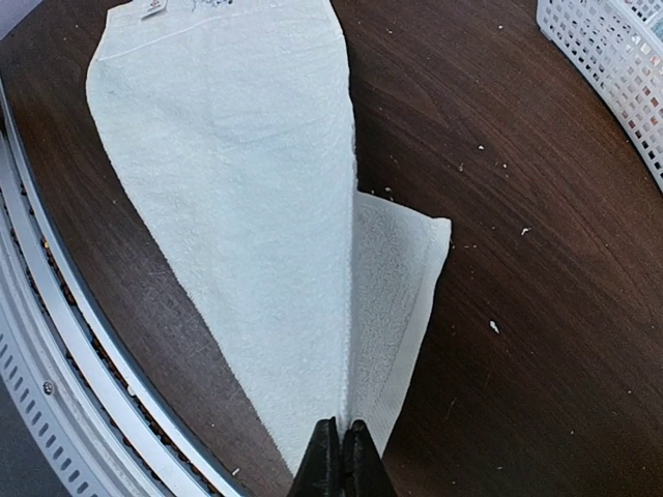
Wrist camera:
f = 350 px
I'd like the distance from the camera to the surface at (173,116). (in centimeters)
23.5

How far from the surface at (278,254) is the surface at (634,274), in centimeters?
26.5

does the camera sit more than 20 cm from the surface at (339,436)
nope

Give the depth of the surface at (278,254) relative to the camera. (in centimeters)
20.6

